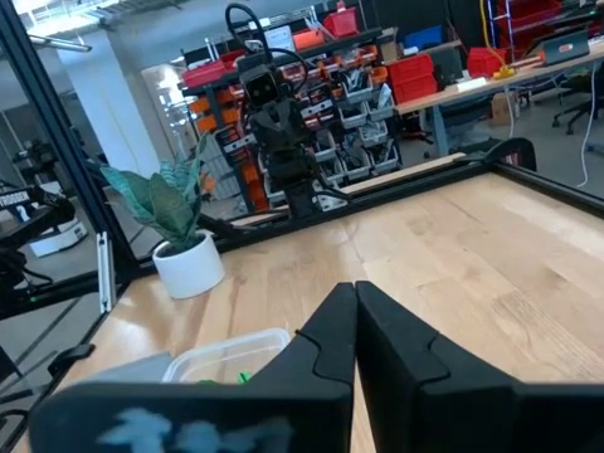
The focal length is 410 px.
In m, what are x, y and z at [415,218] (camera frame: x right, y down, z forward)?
(0.182, -0.013, 0.646)

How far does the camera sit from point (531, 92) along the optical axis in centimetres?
376.8

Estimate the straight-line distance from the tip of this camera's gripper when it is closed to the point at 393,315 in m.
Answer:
0.027

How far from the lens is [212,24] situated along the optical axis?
14.239 ft

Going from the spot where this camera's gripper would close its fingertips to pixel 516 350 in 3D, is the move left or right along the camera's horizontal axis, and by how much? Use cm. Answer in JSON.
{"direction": "right", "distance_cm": 16.9}

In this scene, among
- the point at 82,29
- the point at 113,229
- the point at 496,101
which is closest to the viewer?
the point at 113,229

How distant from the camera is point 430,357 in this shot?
64 mm

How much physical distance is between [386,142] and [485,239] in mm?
1775

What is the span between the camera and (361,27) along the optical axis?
82.95 inches

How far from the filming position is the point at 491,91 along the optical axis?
2084 mm

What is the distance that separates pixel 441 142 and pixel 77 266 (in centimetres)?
288.4

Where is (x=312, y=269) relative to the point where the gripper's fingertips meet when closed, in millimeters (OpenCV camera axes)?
(2, 44, 480)

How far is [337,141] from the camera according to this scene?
2241mm

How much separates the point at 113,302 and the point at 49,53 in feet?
15.667

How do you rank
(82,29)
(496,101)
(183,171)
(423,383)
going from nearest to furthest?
(423,383), (183,171), (496,101), (82,29)

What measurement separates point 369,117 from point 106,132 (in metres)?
3.588

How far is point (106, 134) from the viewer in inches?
181.29

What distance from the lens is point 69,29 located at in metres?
4.219

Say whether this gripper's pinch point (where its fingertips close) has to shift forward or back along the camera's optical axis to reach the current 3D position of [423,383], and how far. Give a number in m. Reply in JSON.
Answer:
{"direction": "back", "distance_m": 0.052}

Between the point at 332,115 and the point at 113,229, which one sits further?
the point at 332,115

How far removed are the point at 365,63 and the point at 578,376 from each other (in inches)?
80.11

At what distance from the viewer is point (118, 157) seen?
467.3 centimetres

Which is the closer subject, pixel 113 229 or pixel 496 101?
pixel 113 229

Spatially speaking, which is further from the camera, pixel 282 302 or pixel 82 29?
pixel 82 29

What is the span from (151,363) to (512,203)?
1.744 ft

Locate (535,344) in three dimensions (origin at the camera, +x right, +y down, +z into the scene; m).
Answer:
(0.199, 0.100, 0.340)

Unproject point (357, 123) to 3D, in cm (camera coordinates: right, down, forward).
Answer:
(29.5, -53.7, 213.0)
